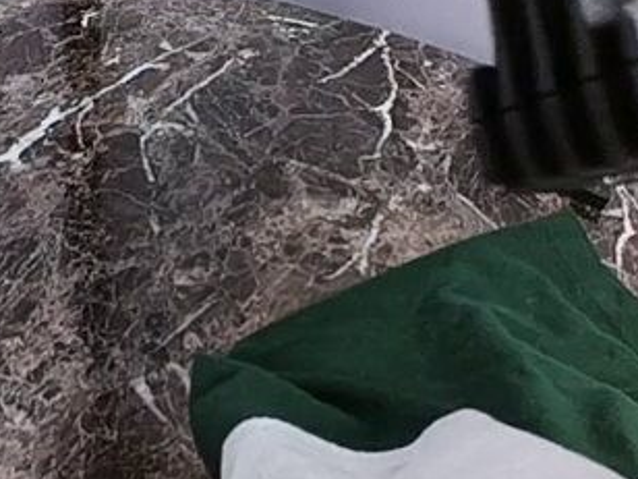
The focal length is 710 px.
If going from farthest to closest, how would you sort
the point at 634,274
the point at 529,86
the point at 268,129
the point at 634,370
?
the point at 268,129 → the point at 634,274 → the point at 634,370 → the point at 529,86

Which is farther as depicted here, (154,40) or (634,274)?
(154,40)

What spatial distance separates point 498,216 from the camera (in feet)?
1.288

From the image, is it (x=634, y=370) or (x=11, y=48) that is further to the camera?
(x=11, y=48)

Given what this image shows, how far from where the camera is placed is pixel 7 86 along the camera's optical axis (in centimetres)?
40.4

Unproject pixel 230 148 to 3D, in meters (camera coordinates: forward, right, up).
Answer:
(0.392, -0.049, 0.051)

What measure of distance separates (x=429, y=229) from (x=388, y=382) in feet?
0.391

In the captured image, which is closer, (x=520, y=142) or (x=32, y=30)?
(x=520, y=142)

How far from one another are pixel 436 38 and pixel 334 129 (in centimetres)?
21.7

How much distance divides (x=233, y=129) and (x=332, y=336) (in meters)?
0.164

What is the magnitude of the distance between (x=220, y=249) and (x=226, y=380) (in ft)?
0.271

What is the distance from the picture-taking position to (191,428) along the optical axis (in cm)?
25.7

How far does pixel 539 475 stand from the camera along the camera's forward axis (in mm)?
135

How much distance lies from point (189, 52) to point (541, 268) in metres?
0.271

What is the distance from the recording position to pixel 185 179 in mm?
366

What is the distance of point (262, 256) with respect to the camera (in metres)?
0.333

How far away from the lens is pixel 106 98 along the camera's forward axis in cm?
41.0

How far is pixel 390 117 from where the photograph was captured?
449 millimetres

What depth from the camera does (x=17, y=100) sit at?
1.298 ft

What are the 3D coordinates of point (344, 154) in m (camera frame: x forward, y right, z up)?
(0.409, 0.015, 0.049)

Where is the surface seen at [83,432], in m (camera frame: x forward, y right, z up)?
(0.247, -0.087, -0.071)

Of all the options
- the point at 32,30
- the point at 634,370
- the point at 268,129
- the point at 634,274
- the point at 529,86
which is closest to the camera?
the point at 529,86

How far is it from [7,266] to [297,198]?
15.1cm
